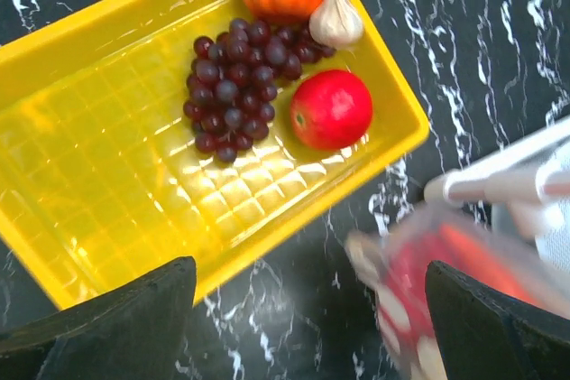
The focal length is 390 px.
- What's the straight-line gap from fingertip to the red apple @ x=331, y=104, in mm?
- around 241 millimetres
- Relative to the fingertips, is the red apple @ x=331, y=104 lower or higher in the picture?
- higher
